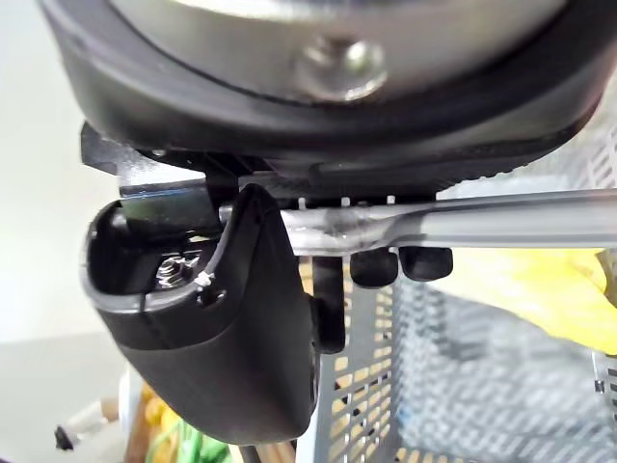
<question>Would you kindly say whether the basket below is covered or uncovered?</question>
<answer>Uncovered</answer>
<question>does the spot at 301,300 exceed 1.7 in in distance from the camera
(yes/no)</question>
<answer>yes</answer>
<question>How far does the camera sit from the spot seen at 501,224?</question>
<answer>Roughly 3.2 in from the viewpoint.</answer>
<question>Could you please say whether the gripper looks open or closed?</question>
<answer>It appears closed, though the view is partly blocked</answer>
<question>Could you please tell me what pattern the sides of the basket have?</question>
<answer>Rows of small slot-like holes</answer>
